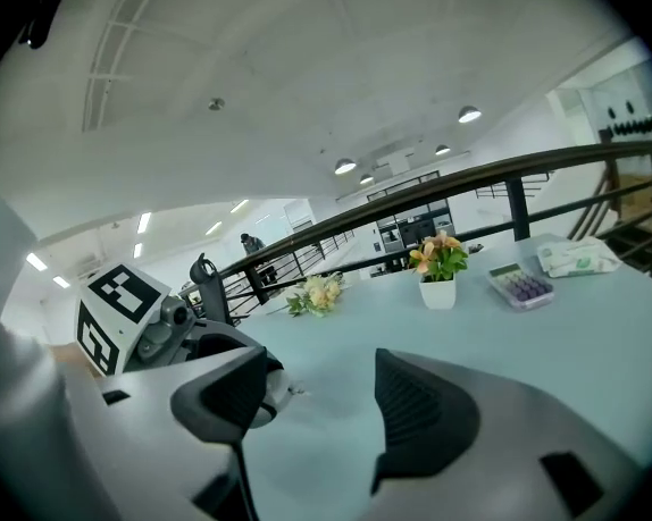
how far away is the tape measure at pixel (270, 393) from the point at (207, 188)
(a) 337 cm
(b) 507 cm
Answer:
a
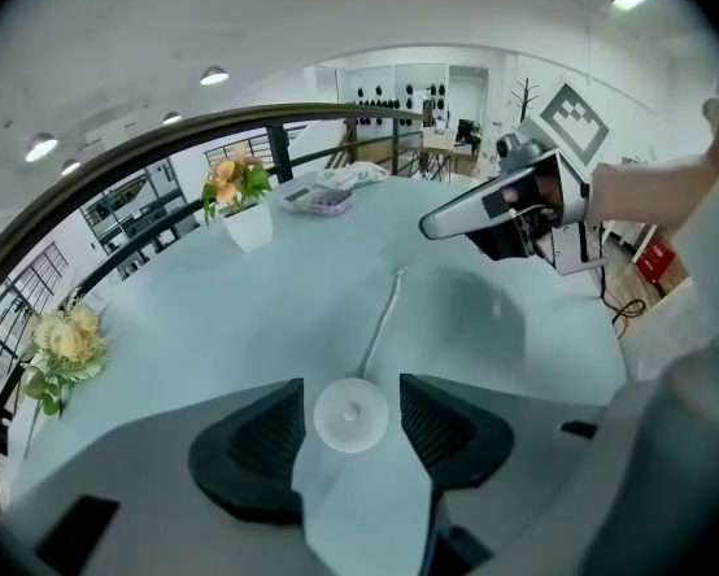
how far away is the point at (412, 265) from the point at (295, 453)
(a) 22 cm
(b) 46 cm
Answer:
a
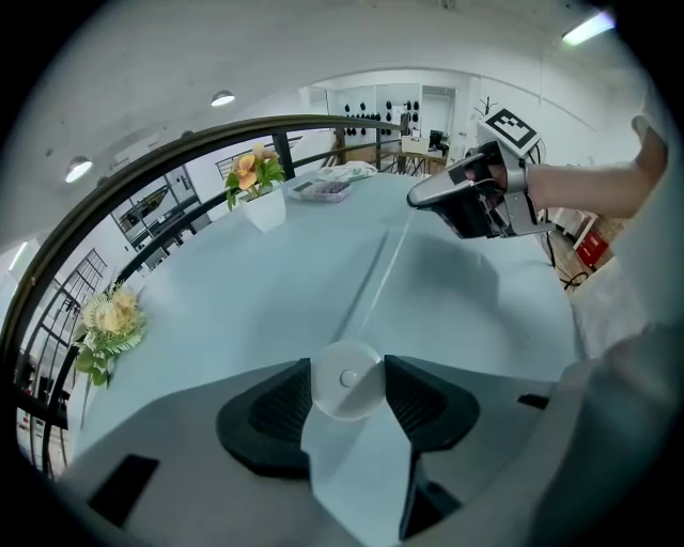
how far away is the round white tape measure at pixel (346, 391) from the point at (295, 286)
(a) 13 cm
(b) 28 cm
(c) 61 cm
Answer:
a
